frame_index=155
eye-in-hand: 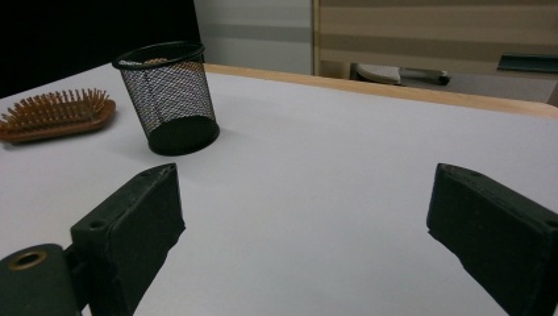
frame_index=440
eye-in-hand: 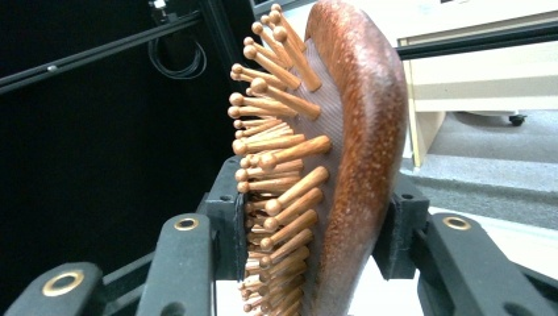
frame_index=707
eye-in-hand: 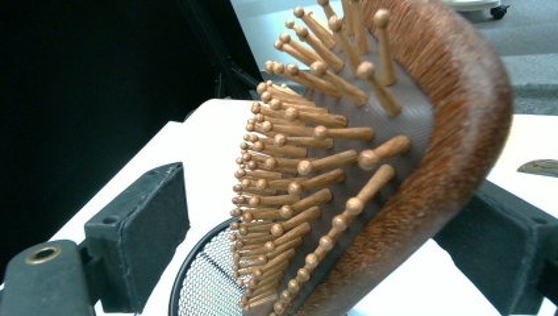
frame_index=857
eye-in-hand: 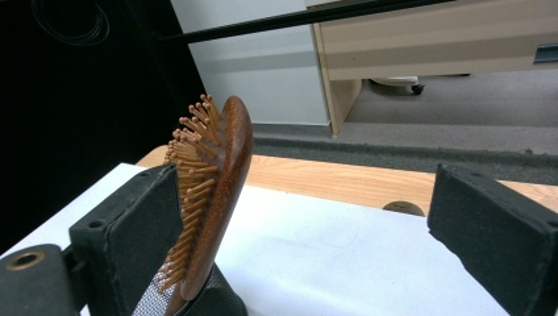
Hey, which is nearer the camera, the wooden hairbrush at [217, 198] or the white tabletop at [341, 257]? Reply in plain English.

Closer: the wooden hairbrush

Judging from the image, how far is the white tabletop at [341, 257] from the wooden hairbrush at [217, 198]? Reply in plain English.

They're about 0.209 m apart.

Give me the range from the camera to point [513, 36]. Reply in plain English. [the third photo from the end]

About 0.737 m.

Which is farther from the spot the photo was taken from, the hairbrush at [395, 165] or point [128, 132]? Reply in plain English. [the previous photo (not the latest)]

It would be point [128, 132].

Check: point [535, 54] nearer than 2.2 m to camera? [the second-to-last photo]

Yes

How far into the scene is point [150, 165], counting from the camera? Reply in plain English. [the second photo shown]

Maybe 1.315 m.

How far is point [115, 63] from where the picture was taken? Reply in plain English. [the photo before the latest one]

Its depth is about 1.197 m.

